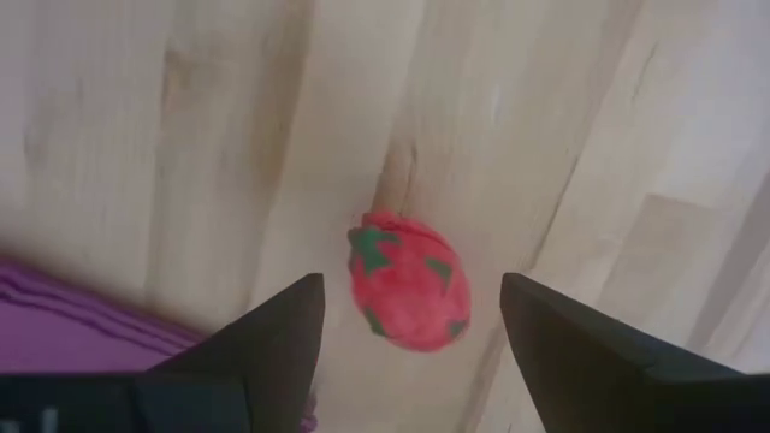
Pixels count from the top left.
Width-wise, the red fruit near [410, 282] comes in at 2 inches.
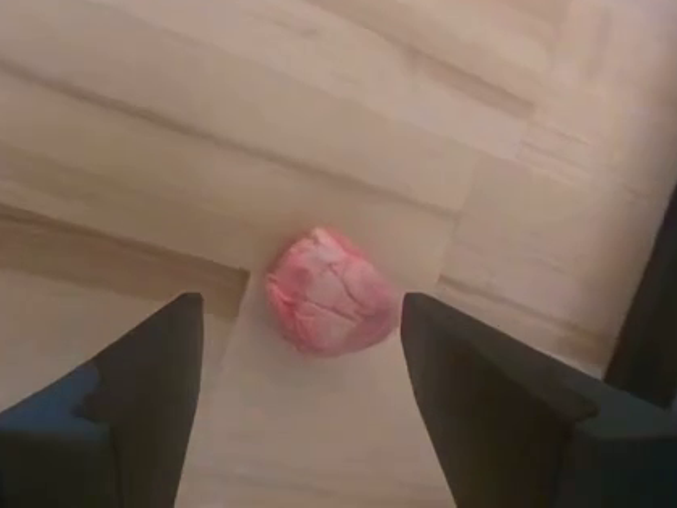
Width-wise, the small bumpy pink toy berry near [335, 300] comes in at 1 inch.
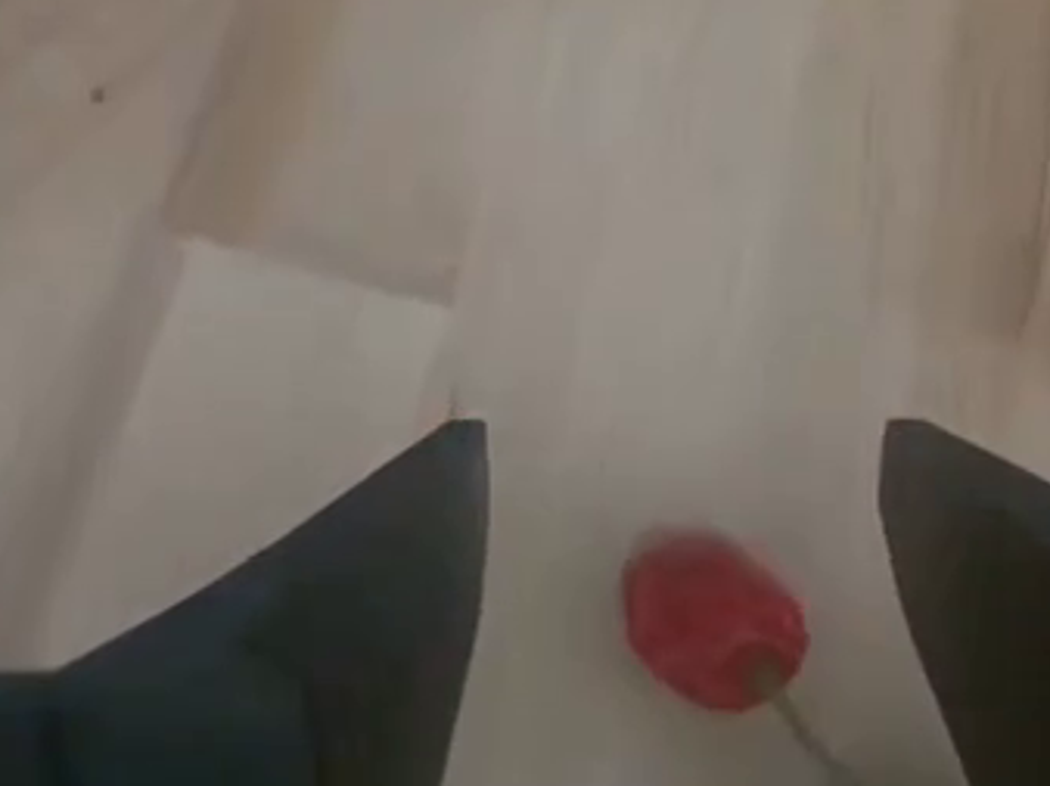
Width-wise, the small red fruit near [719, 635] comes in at 1 inch.
